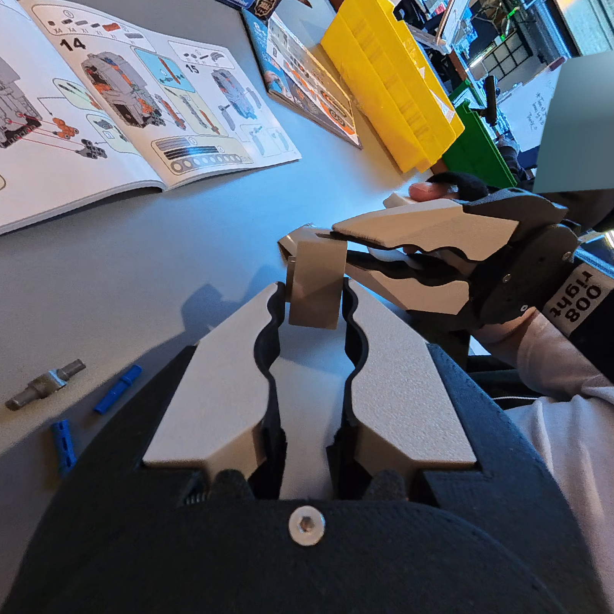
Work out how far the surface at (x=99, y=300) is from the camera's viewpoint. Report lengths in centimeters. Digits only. 15.0
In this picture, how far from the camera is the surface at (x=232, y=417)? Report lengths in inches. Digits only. 2.9
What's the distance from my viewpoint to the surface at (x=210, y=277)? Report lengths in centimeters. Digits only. 19.9
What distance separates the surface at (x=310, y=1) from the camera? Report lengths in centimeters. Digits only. 59.8
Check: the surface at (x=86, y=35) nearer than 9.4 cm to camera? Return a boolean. false
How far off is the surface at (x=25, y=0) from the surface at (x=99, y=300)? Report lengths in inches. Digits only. 7.3
